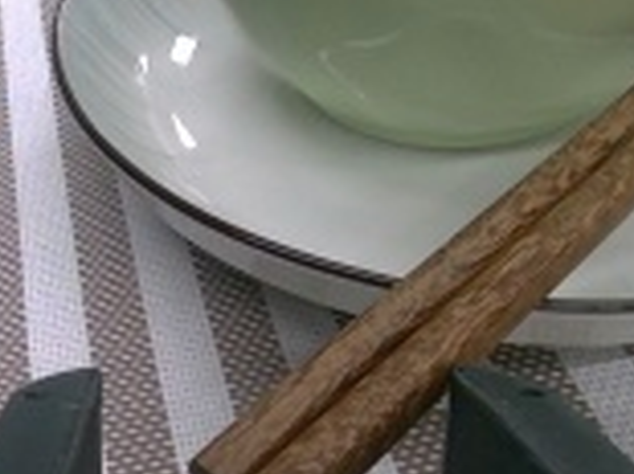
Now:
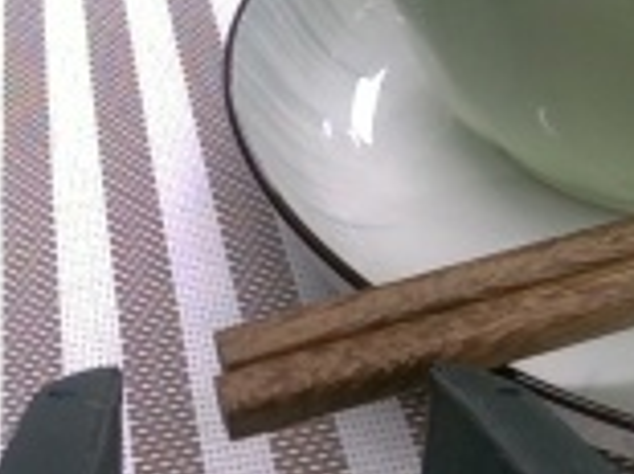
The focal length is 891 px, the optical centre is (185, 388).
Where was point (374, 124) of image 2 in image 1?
[196, 84]
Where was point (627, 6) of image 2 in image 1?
out of view
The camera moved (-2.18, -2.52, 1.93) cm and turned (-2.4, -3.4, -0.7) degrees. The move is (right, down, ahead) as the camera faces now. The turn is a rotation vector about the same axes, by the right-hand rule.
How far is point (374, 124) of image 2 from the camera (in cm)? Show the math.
Match in image 1: (196, 84)
Lens distortion: small
Without the rotation = (196, 84) rotated by (2.4, 3.4, 0.7) degrees = (254, 41)
Parallax in x = 254 - 374 = -120 px
Pixels from centre = 254 - 185 = 69 px
Depth = (focal length × move right - pixels from centre × move ahead) / parallax = (891 × (-2.18) - 69 × 1.93) / (-120) = (-1942.38 - 133.17) / (-120) = -2075.55 / (-120) = 17.3 cm
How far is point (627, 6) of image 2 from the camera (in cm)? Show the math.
Match in image 1: out of view, so can't triangulate
Depth ≈ 10.8 cm
